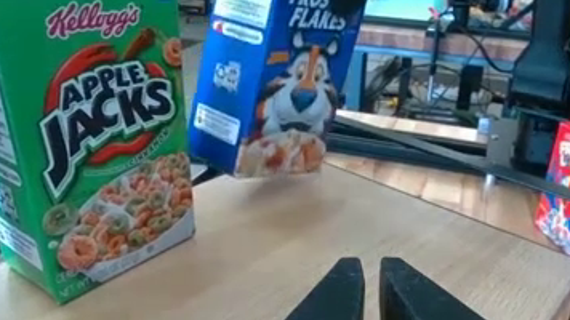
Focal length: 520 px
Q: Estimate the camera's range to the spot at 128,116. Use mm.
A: The camera sees the spot at 128,116 at a depth of 207 mm.
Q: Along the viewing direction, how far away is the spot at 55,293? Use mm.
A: Looking through the camera, the spot at 55,293 is about 206 mm away.
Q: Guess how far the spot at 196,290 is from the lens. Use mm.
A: In camera coordinates, the spot at 196,290 has a depth of 218 mm.
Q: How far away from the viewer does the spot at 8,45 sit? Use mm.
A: The spot at 8,45 sits 169 mm from the camera.
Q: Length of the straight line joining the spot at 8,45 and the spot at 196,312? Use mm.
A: The distance of the spot at 8,45 from the spot at 196,312 is about 113 mm.
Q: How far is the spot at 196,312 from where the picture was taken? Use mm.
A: From the lens, the spot at 196,312 is about 205 mm away.
